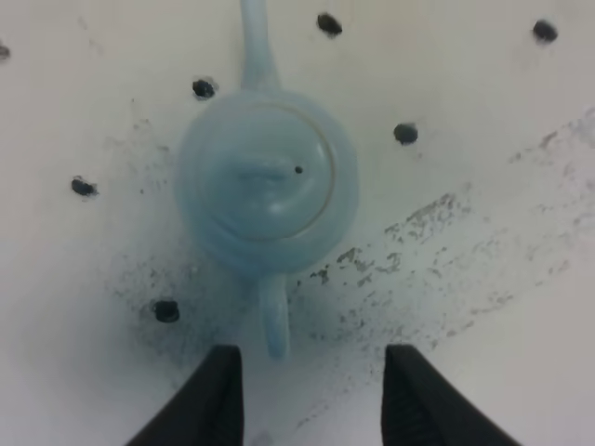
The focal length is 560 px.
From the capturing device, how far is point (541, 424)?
25.2cm

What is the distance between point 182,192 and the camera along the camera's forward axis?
0.802 feet

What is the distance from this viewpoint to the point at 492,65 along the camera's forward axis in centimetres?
26.7

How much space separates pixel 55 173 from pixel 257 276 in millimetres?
97

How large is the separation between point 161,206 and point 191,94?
0.05 meters

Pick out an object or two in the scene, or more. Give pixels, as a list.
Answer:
- blue porcelain teapot (265, 181)

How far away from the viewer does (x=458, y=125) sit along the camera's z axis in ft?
0.85

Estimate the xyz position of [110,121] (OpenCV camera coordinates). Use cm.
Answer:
(-8.1, -4.4, 24.6)

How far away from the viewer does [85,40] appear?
0.816 feet

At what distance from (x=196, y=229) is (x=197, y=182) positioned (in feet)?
0.07

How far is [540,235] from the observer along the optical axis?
25.8 centimetres

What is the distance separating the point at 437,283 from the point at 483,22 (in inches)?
4.93

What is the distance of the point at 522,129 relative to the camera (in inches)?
10.32

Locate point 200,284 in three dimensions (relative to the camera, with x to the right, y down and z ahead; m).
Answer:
(-0.042, 0.027, 0.243)

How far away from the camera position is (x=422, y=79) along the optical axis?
10.31 inches
